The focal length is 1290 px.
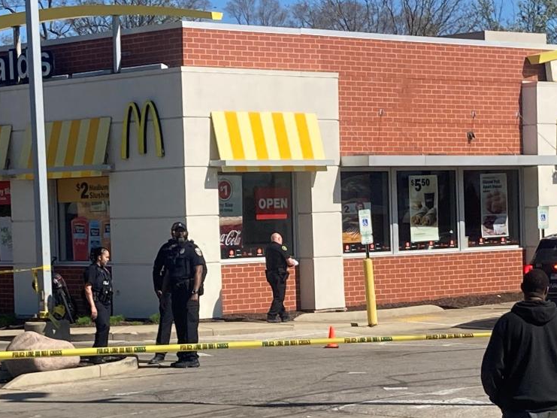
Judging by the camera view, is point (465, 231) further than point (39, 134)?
Yes

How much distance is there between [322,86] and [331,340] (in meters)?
13.0

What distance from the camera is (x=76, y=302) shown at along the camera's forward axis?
84.9 feet

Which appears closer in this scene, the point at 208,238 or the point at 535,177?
the point at 208,238

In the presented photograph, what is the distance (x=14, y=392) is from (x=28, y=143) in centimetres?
1071

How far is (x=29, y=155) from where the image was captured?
2562 centimetres

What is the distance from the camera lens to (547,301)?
847cm

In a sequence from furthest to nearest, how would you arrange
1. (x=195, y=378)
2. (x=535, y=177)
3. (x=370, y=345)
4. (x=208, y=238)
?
1. (x=535, y=177)
2. (x=208, y=238)
3. (x=370, y=345)
4. (x=195, y=378)

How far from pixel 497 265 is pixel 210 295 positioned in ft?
24.6

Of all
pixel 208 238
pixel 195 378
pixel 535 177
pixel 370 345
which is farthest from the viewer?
pixel 535 177

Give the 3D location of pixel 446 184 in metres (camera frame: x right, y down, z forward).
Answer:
(3.63, -0.53, 27.76)

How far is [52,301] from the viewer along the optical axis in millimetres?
19914

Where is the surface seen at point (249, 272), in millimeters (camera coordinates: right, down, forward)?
(-562, 1219, 24720)

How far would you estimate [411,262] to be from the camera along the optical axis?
2700cm

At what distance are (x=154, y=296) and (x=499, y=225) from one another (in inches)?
341

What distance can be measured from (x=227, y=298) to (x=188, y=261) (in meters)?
7.60

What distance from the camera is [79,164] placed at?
24705 millimetres

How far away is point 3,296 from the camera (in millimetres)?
26911

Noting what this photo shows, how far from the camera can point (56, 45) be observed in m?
25.9

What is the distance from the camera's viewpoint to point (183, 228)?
17.3 m

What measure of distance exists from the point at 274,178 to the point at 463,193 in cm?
486

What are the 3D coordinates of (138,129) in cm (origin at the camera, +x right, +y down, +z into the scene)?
(-259, -147, 2397)

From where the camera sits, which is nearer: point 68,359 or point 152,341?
point 68,359
